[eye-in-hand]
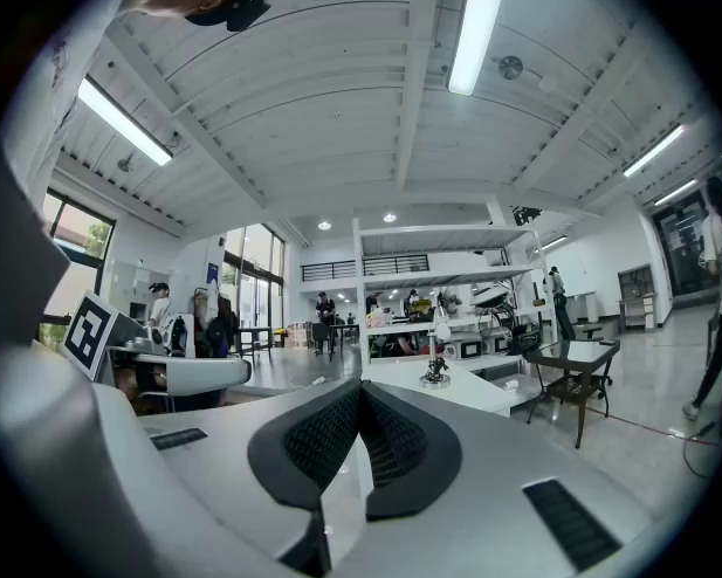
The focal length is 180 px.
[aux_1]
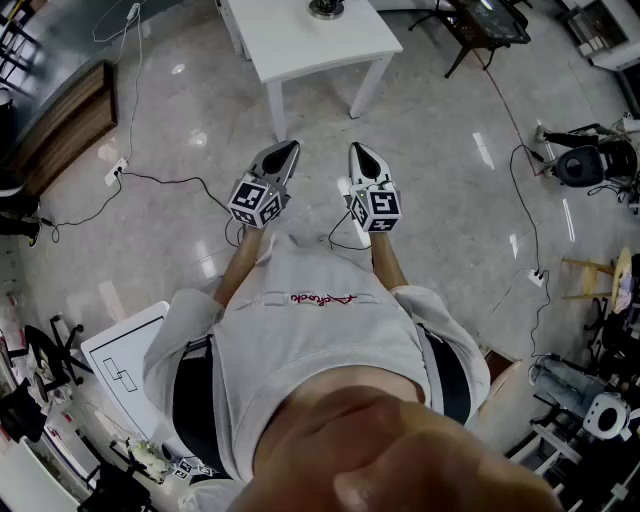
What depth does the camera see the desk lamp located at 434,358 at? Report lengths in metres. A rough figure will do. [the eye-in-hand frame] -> 0.7
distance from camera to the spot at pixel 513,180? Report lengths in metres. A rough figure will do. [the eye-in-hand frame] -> 1.9
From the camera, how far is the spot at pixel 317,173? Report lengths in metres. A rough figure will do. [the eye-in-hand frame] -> 1.9
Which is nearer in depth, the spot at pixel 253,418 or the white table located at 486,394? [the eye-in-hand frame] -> spot at pixel 253,418
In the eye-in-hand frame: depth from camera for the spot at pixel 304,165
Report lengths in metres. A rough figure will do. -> 1.8
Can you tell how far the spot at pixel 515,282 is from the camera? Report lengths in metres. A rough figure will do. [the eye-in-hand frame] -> 1.8
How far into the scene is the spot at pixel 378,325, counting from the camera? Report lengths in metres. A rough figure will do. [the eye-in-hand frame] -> 1.5
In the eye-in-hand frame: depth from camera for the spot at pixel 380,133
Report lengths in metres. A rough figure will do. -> 1.4
